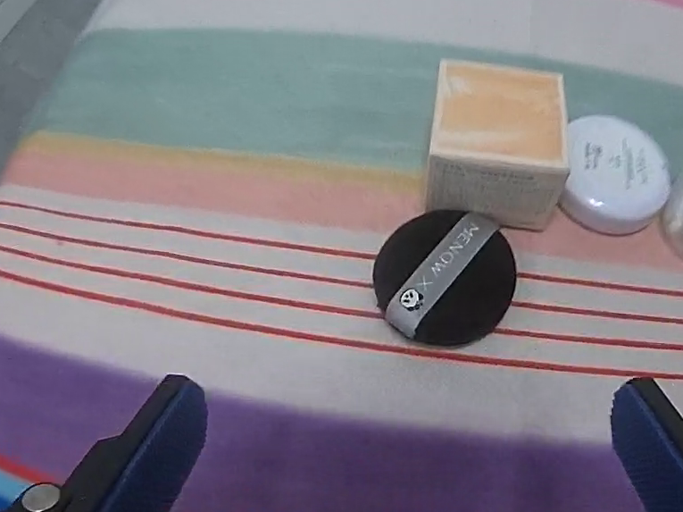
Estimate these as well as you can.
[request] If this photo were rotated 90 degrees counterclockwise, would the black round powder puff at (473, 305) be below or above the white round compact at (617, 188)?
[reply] below
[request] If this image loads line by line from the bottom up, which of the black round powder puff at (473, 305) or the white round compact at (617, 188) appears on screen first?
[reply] the black round powder puff
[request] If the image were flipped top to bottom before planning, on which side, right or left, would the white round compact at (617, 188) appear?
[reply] right
